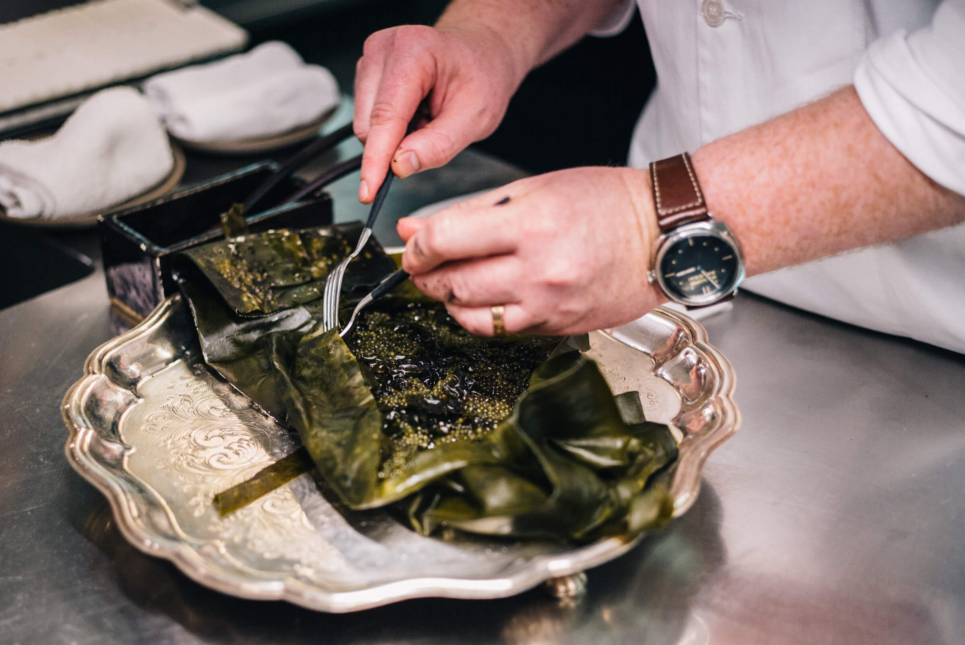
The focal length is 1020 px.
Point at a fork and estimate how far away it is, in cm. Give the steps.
Position in the image: (343, 264)
Edges: (321, 324), (391, 170)
Size in the image = √((391 - 321)² + (324 - 170)²) = 169 px
Actual size ≈ 9.4 cm
Distance from the camera = focal length × actual size / size in the image = 1020 × 9.4 / 169 = 56.7 cm
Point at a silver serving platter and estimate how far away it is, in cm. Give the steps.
Position in the image: (299, 522)
Edges: (87, 479), (734, 431)
Size in the image = √((734 - 87)² + (479 - 431)²) = 649 px
Actual size ≈ 31.1 cm
Distance from the camera = focal length × actual size / size in the image = 1020 × 31.1 / 649 = 48.9 cm
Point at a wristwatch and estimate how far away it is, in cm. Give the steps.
Position in the image: (690, 240)
Edges: (667, 158), (709, 303)
Size in the image = √((709 - 667)² + (303 - 158)²) = 151 px
Actual size ≈ 7.3 cm
Distance from the camera = focal length × actual size / size in the image = 1020 × 7.3 / 151 = 49.3 cm
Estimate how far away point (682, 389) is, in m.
0.55
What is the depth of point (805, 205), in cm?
48.9
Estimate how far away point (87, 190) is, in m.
0.73
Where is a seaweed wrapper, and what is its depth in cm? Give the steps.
Position in the image: (446, 483)
Edges: (199, 336), (670, 510)
Size in the image = √((670 - 199)² + (510 - 336)²) = 502 px
Actual size ≈ 23.3 cm
Distance from the camera = focal length × actual size / size in the image = 1020 × 23.3 / 502 = 47.3 cm
